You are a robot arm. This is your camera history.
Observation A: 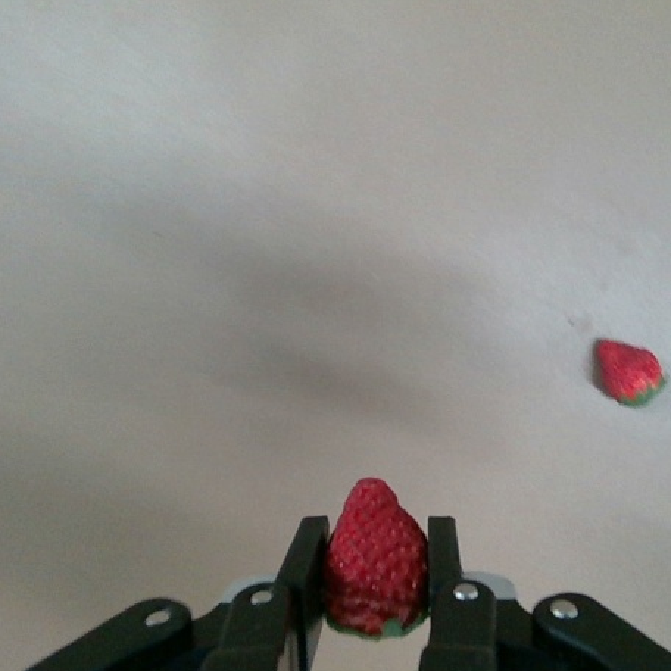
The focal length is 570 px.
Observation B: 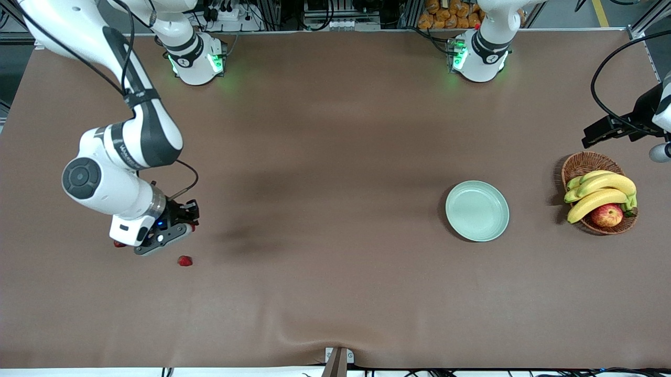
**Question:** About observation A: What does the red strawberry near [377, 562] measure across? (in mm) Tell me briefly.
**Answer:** Something like 25 millimeters.

